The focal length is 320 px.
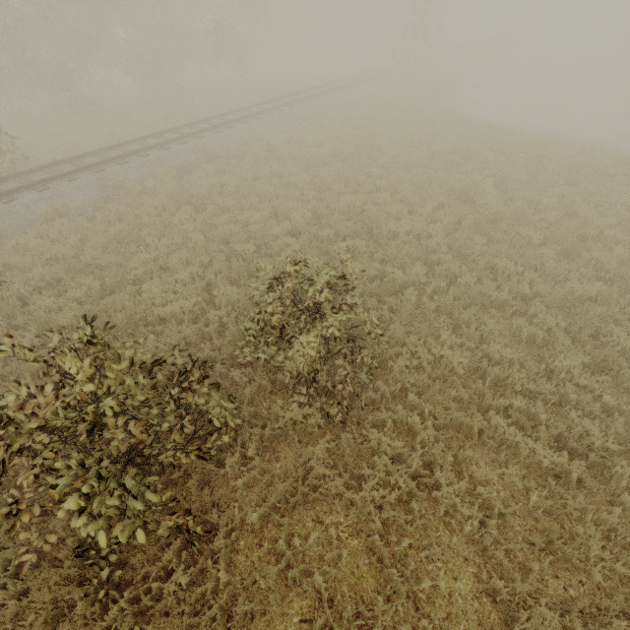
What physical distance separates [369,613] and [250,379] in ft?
12.2

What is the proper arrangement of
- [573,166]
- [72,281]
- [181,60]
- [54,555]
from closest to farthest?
[54,555] < [72,281] < [573,166] < [181,60]

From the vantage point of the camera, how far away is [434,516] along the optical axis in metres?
4.29

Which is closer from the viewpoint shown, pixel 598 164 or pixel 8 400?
pixel 8 400

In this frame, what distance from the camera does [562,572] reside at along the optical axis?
12.5 feet

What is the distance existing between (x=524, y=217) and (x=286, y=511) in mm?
9560

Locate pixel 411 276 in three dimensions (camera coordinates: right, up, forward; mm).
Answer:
(2260, 906, 7344)

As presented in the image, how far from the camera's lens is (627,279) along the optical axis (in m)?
6.95

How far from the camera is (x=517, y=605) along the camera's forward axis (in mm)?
3443

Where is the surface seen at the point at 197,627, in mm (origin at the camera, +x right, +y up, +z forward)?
(-1323, -3515, 3543)

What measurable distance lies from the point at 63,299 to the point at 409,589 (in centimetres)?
851

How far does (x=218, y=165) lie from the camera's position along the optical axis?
1292 centimetres

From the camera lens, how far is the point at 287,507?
4.23m

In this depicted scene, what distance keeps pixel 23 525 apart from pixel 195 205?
9513mm

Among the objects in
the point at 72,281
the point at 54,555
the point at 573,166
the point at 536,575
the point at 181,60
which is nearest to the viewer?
the point at 536,575

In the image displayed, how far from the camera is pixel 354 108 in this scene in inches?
802

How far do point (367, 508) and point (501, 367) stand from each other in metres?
3.49

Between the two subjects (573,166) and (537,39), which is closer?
(573,166)

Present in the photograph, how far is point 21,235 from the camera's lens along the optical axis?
8734 mm

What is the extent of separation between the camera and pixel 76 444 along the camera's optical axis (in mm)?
3885

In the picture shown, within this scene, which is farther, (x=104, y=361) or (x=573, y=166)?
(x=573, y=166)

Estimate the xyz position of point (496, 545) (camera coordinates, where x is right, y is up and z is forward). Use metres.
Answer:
(2.23, -2.83, 3.87)

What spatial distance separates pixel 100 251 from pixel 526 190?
13.2 m
